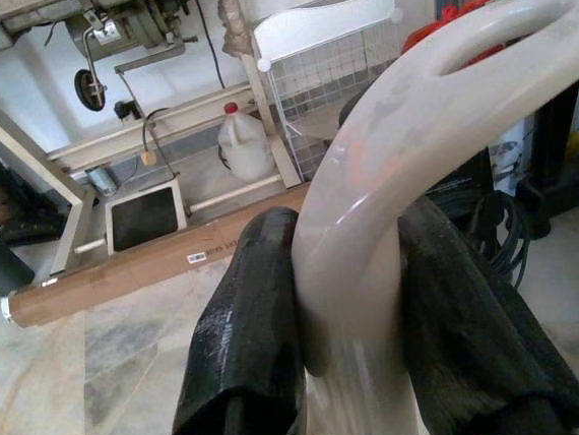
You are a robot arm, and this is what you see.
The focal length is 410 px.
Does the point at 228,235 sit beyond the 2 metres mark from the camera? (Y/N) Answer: N
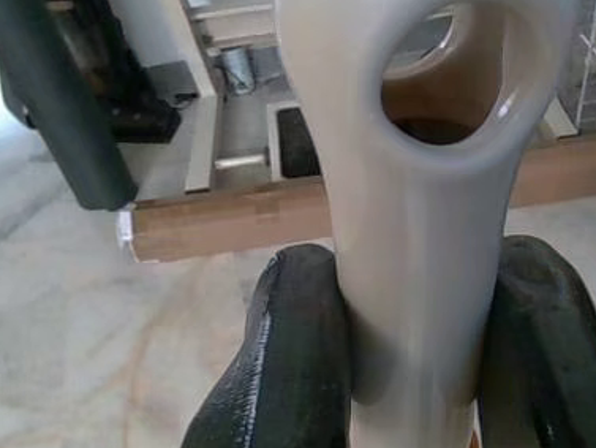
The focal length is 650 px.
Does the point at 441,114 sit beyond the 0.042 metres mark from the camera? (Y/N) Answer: Y
